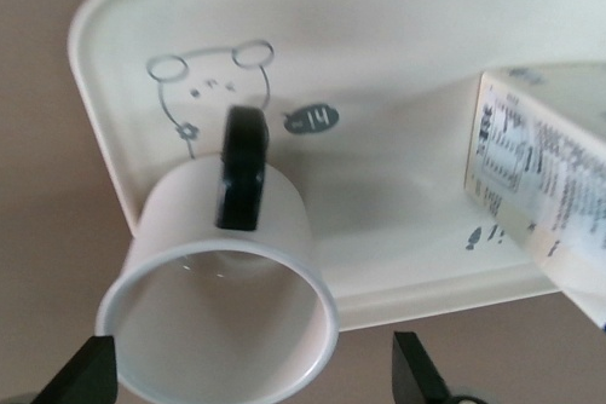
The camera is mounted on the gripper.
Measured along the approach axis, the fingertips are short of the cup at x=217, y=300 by 3 in.
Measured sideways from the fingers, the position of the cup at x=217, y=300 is 1 in to the left.
